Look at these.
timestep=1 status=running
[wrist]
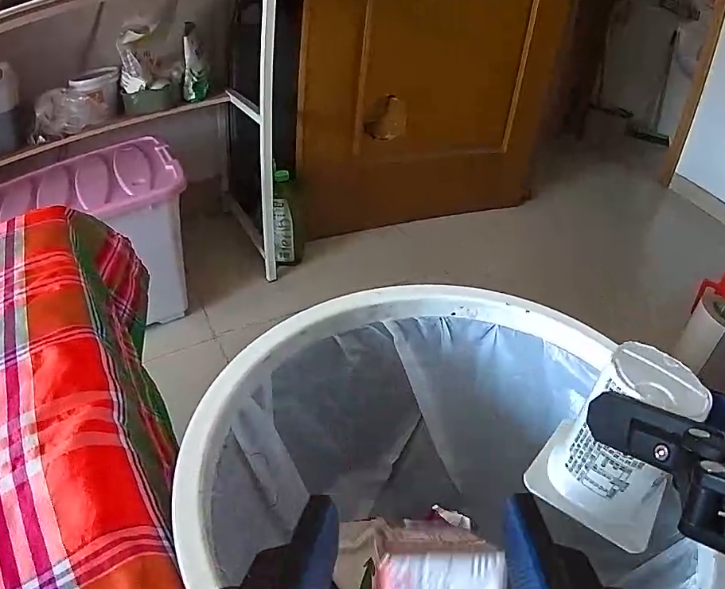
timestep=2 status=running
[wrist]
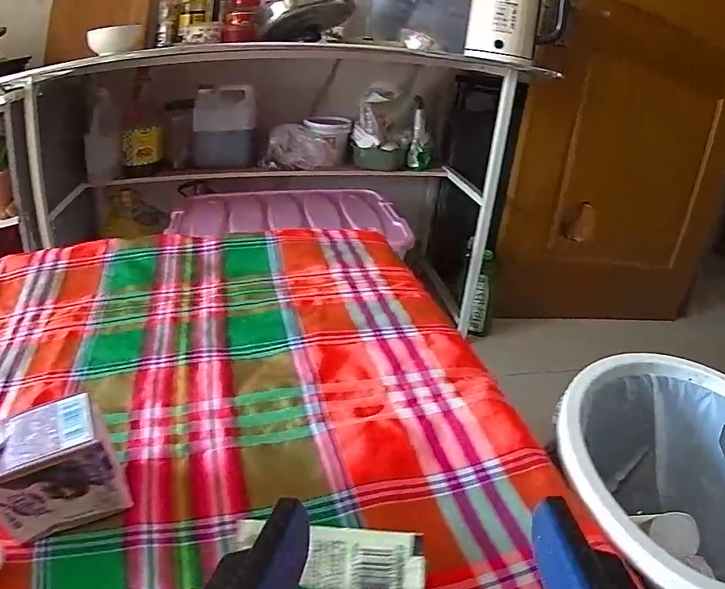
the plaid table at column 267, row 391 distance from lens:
29.2 centimeters
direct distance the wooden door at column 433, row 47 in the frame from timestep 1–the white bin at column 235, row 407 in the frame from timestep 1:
115.9 centimeters
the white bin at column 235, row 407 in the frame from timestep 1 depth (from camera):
20.9 centimeters
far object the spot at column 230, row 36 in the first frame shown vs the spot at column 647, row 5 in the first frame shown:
the spot at column 647, row 5 in the first frame shown
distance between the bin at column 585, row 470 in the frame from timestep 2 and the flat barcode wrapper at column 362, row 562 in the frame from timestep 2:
14.3 centimeters
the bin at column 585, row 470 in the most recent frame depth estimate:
24.1 centimeters
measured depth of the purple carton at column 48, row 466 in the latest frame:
17.1 centimeters
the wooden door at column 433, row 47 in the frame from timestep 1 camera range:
112.2 centimeters
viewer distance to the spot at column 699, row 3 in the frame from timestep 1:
238.7 centimeters
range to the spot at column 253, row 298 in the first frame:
109.9 centimeters
